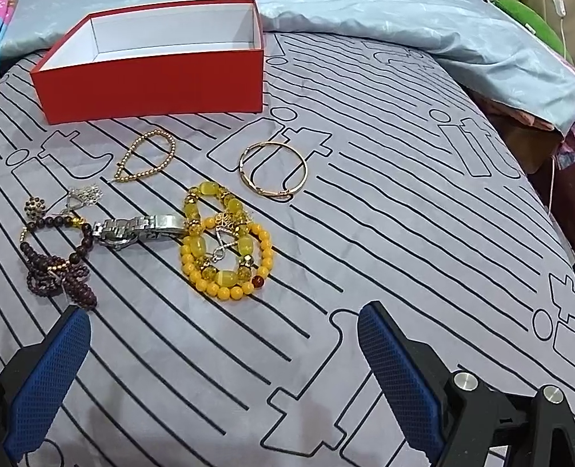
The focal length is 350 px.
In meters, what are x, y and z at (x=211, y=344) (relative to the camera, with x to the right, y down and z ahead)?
(-0.041, 0.063, 0.190)

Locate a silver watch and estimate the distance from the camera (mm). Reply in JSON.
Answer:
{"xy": [138, 227], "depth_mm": 218}

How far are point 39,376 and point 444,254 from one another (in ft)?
0.819

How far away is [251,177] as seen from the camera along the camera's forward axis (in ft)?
0.892

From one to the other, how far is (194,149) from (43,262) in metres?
0.153

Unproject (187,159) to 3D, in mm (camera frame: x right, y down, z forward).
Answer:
(-81, -60, 276)

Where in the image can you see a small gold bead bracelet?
(146, 158)

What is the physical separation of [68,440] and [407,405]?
0.170 metres

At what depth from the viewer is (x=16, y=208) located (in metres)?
0.229

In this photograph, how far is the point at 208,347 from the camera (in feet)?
0.622

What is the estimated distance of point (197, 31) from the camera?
1.317 ft

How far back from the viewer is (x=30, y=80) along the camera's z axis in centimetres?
35.2

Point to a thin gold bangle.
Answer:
[273, 171]

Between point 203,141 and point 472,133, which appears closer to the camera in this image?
point 203,141

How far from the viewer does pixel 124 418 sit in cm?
15.5

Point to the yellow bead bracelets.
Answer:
[226,255]

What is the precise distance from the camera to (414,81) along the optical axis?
0.394 metres

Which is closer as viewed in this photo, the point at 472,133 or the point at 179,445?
the point at 179,445

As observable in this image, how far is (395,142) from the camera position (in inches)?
12.32

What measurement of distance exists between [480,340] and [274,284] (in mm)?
145

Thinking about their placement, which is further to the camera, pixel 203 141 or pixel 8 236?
pixel 203 141
